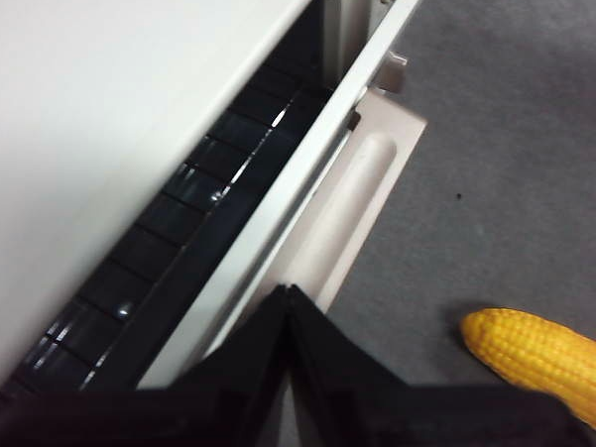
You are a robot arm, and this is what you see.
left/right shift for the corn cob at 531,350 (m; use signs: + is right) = 0.137
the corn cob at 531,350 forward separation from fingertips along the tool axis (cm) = 10.7
